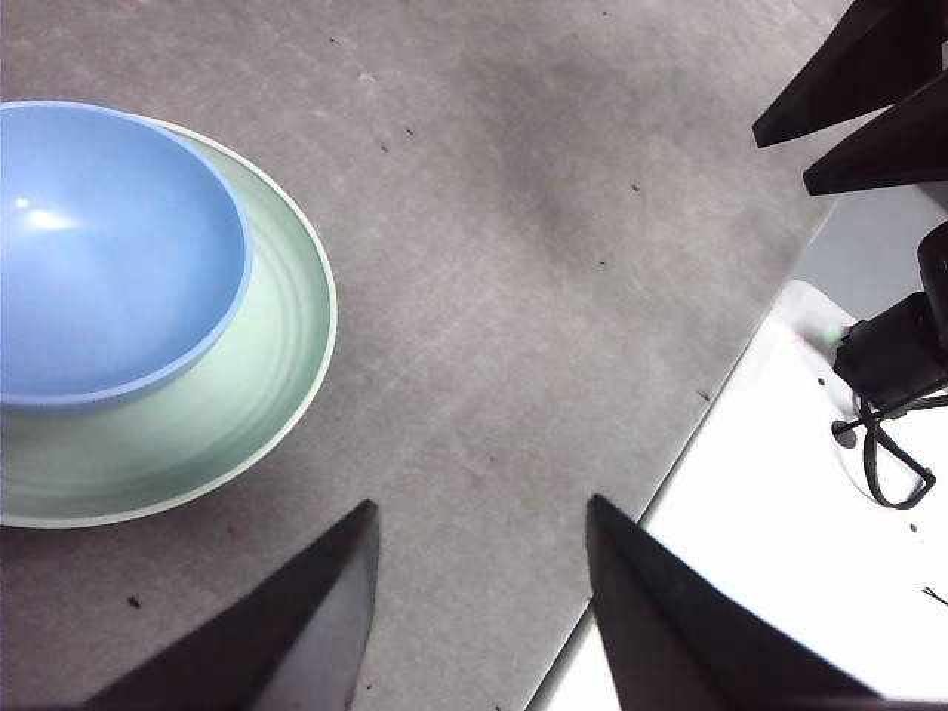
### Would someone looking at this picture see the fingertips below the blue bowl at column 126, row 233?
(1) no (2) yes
2

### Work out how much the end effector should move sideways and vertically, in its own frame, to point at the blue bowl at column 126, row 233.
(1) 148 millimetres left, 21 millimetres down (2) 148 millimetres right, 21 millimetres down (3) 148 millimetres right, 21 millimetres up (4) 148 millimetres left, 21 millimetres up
4

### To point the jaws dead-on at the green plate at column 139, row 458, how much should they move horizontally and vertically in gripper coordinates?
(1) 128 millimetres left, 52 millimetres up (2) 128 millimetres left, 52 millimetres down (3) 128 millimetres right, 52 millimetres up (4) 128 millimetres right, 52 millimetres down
2

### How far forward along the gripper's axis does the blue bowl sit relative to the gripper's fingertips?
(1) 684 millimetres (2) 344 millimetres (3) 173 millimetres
3

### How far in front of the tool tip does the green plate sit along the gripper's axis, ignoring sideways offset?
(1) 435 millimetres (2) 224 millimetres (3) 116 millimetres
3

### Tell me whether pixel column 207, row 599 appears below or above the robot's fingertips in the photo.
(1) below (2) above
1

